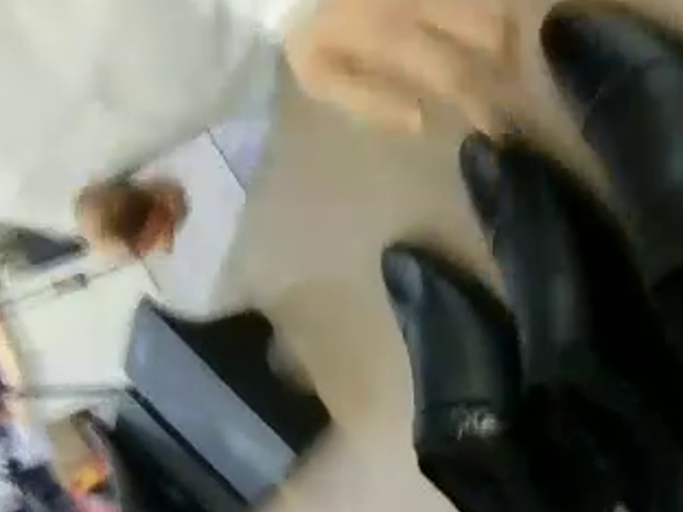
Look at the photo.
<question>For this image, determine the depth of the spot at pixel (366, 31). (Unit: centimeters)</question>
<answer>40.9 cm.</answer>
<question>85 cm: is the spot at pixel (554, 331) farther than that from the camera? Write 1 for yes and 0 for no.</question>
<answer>0</answer>
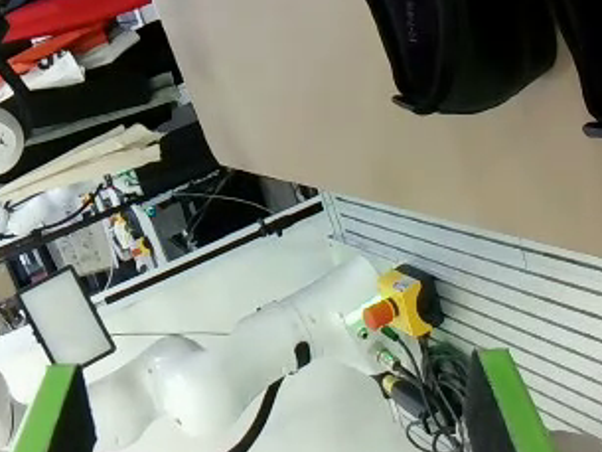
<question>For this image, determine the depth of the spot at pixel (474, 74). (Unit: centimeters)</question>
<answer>38.7 cm.</answer>
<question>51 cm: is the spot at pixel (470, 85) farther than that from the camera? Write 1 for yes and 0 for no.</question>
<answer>0</answer>
